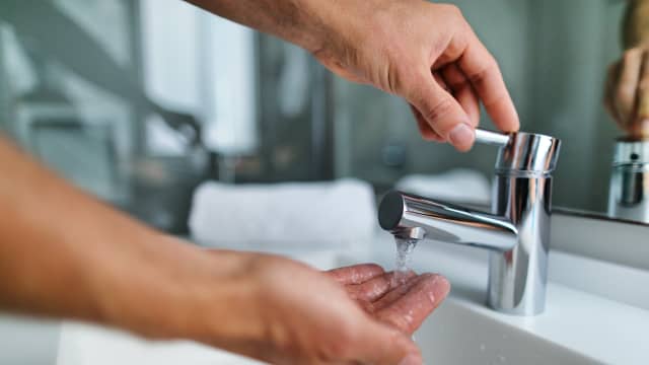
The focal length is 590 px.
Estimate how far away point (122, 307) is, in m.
0.297
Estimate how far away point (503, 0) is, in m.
0.682
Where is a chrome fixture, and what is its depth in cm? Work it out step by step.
Pixel: (496, 227)
Endpoints: (382, 227), (551, 207)
Apparent size = √((551 - 382)² + (227 - 207)²) = 170 px
True size ≈ 13.5 cm
Depth = focal length · true size / apparent size = 590 · 13.5 / 170 = 46.9 cm
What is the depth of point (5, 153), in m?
0.282
